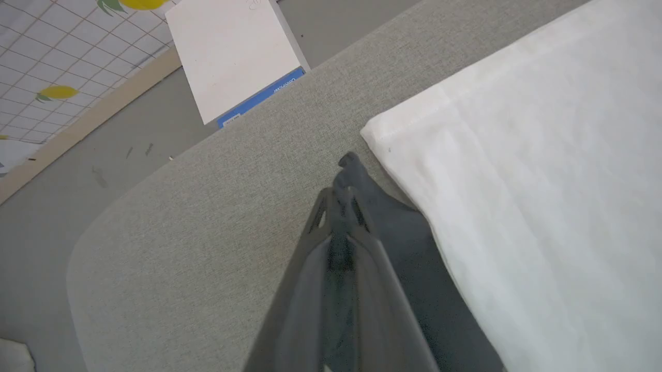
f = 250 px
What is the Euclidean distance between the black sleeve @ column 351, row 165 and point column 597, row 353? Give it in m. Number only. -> 0.185
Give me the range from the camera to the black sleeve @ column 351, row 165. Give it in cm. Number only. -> 17.5
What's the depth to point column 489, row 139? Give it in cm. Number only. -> 16.0
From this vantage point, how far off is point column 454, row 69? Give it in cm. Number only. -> 17.5
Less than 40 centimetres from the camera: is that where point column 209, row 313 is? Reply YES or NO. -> YES
